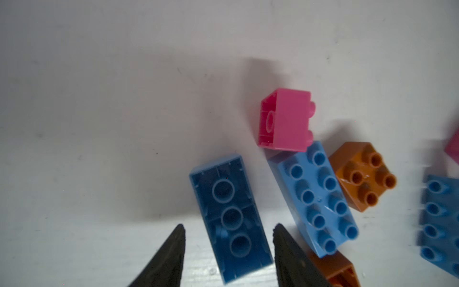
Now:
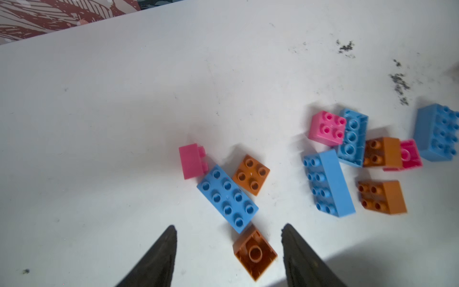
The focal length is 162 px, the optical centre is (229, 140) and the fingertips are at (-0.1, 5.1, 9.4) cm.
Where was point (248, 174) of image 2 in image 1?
[364, 176]
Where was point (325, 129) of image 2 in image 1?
out of view
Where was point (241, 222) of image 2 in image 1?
[333, 245]
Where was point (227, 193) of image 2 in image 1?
[321, 192]
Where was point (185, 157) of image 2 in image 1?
[285, 109]
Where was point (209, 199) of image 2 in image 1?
[287, 190]
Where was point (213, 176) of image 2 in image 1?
[312, 160]
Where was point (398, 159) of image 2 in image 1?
out of view
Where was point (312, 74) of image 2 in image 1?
out of view
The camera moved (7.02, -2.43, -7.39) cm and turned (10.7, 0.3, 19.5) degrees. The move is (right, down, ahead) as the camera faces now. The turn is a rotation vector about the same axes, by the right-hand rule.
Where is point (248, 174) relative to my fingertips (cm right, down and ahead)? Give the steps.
Same point in image 1: (364, 176)
Lens distortion: small
Corrected for the turn = (364, 176) rotated by (-10.7, -0.3, -19.5) degrees = (376, 159)
Disparity in x = 376 - 248 = 128 px
Pixels from centre = 376 - 229 = 147 px
Depth = (focal length · move right - pixels from centre · move ahead) / disparity = (162 · 7.02 - 147 · (-7.39)) / 128 = (1137.24 - (-1086.33)) / 128 = 2223.57 / 128 = 17.4 cm
Right of the camera ≈ 2.1 cm
Down from the camera ≈ 3.5 cm
From the fingertips = (right, down, depth) - fingertips = (2.1, 3.5, 17.4) - (-0.1, 5.1, 9.4) = (2.2, -1.6, 8.0) cm
Between the fingers? no
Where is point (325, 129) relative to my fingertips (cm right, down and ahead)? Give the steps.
Same point in image 1: out of view, so can't triangulate
Estimated depth ≈ 19.1 cm
Right of the camera ≈ 11.4 cm
Down from the camera ≈ -1.1 cm
From the fingertips = (right, down, depth) - fingertips = (11.4, -1.1, 19.1) - (-0.1, 5.1, 9.4) = (11.5, -6.2, 9.7) cm
Between the fingers? no
